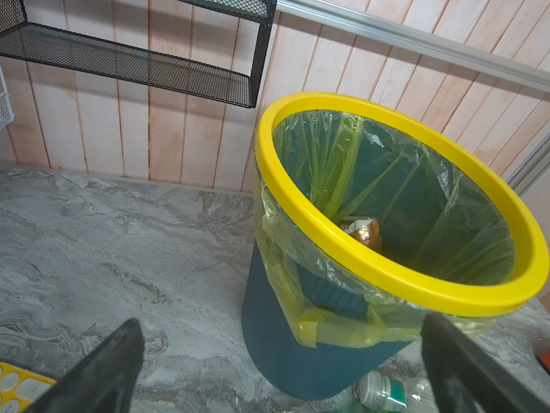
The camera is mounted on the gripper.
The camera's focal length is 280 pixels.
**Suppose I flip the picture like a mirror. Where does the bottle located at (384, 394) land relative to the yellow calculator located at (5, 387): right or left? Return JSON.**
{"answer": "left"}

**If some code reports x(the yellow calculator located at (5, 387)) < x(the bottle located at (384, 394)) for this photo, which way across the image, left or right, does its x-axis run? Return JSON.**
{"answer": "right"}

